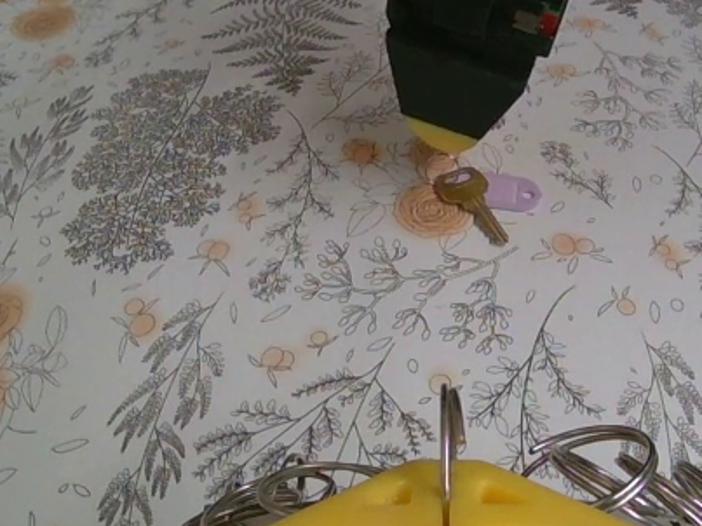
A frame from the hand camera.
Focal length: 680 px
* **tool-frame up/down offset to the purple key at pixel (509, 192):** down 0.054 meters
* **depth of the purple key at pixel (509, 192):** 0.342 meters
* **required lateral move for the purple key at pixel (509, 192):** right
